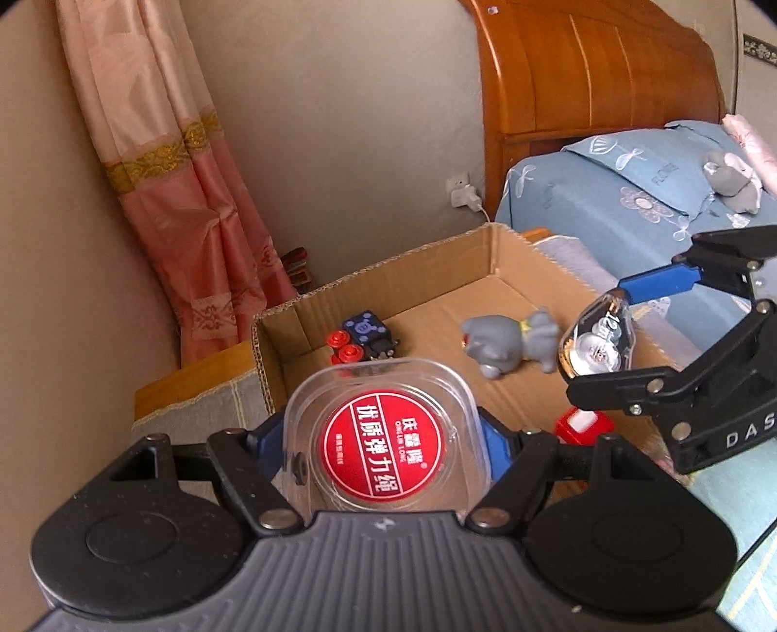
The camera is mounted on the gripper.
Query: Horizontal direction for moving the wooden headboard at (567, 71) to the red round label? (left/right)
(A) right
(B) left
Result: B
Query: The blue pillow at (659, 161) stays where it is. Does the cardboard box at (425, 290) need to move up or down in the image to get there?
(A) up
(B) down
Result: A
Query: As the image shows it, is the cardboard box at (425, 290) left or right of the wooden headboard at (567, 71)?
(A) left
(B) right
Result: A
